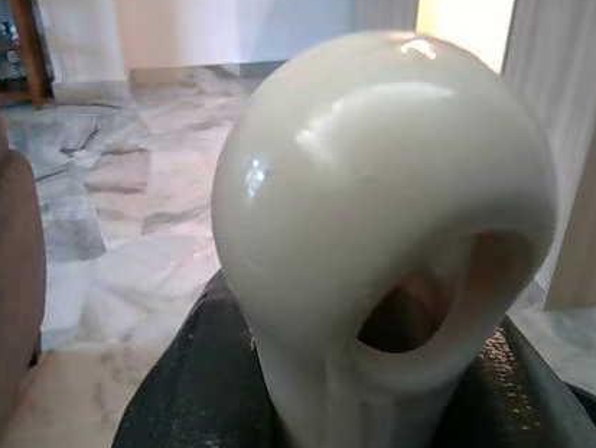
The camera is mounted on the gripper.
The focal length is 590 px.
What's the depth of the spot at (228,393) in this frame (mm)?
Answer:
Around 62 millimetres.
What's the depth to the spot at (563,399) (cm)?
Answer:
Depth: 6.6 centimetres.
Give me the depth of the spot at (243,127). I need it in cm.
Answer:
I'd say 6.1 centimetres.
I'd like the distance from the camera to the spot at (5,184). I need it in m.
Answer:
Approximately 0.977 metres.
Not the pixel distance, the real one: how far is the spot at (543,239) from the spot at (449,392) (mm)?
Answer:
Best guess: 19 millimetres.
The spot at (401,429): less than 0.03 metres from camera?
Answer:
no
